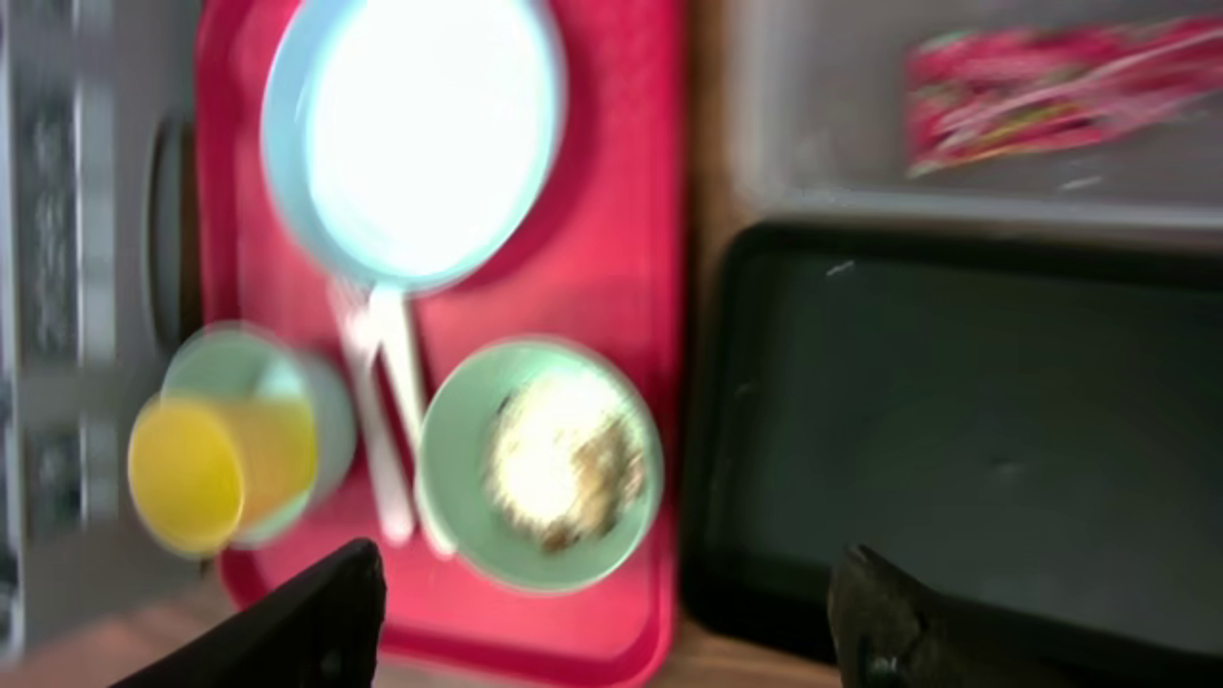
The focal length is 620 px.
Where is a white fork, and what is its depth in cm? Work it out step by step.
Pixel: (350, 302)
Opposite edges: (347, 284), (404, 543)
Size in pixels = sqrt((404 - 347)^2 + (543 - 284)^2) = 265 px
Actual size ≈ 15.6 cm
Distance from the camera = focal length * actual size / size in pixels = 620 * 15.6 / 265 = 36.5 cm
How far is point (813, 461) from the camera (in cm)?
29.3
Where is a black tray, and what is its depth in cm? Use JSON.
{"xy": [958, 398], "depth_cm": 27.2}
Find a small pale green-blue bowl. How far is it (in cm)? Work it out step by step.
Pixel: (503, 553)
Opposite edges: (466, 362), (617, 567)
Size in pixels = sqrt((617 - 466)^2 + (567 - 362)^2) = 255 px
Actual size ≈ 12.2 cm
Distance from the camera = focal length * actual size / size in pixels = 620 * 12.2 / 255 = 29.7 cm
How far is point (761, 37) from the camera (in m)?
0.288
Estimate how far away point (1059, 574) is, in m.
0.264
